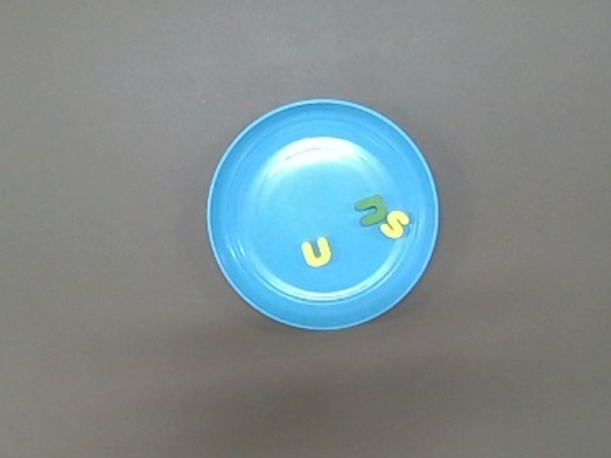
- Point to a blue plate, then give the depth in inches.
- (x=282, y=195), 22in
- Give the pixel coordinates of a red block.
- I can't see the red block here.
